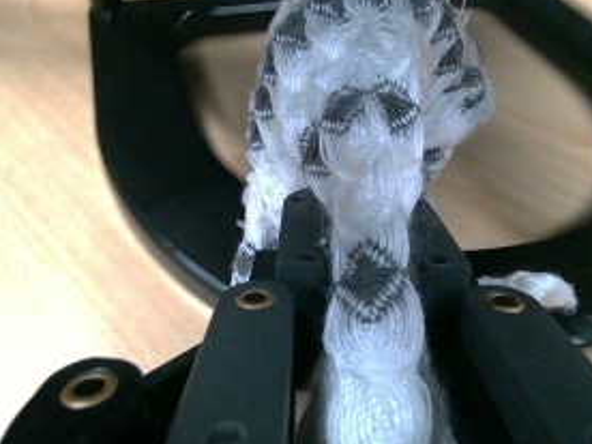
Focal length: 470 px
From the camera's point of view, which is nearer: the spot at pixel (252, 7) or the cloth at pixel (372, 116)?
It's the cloth at pixel (372, 116).
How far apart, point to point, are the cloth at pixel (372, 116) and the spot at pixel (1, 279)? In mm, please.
Roughly 129 mm.
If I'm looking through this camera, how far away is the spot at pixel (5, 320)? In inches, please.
Its depth is about 5 in.
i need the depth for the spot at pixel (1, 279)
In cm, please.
Looks like 15 cm.
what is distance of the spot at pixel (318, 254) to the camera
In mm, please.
80 mm, roughly.
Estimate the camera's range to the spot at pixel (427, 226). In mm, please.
Approximately 89 mm.
